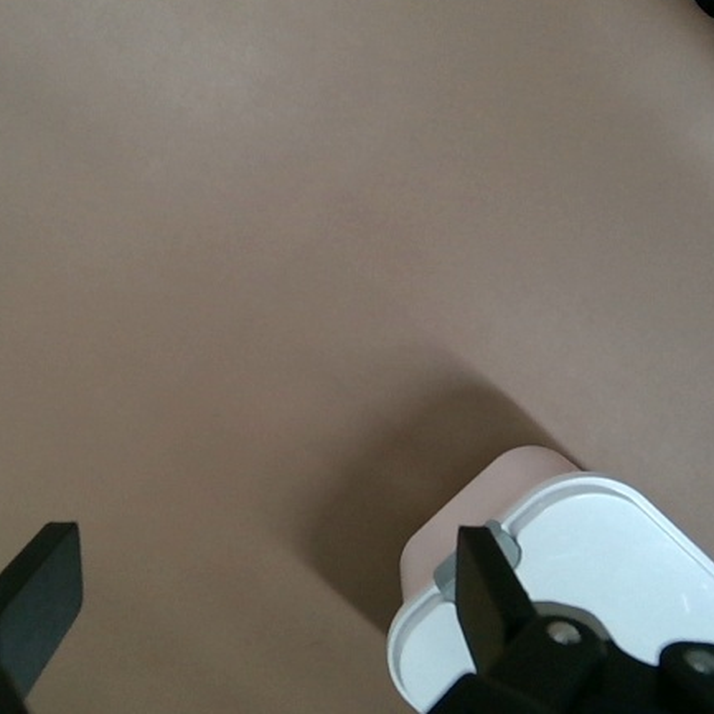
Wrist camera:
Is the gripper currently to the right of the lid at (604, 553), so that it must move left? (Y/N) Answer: N
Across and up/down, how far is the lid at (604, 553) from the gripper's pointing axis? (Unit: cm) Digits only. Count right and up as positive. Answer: [23, -13]
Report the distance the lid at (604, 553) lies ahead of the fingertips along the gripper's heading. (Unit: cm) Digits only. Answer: 30
